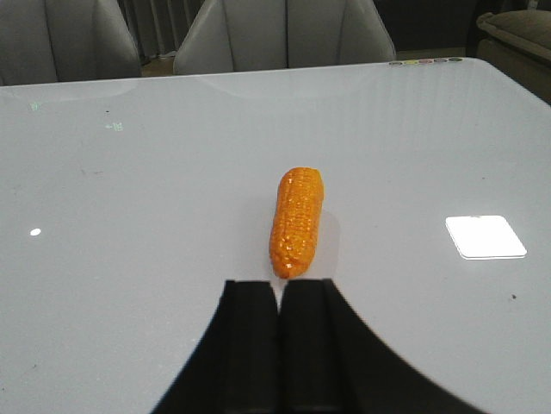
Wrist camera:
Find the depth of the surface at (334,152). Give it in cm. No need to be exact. 53 centimeters.
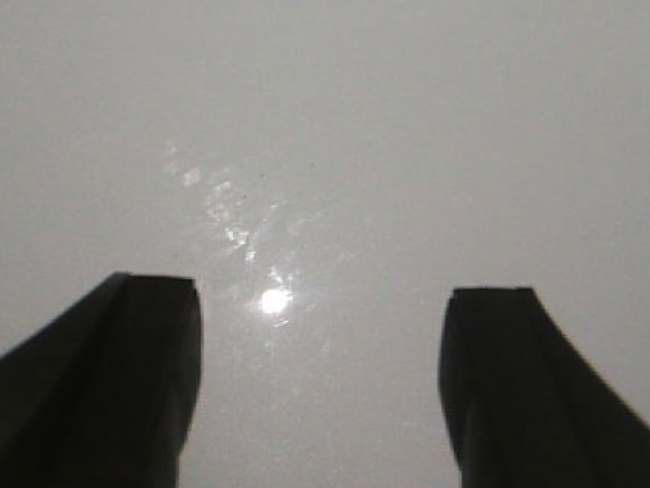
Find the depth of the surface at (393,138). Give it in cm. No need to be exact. 45 centimeters.
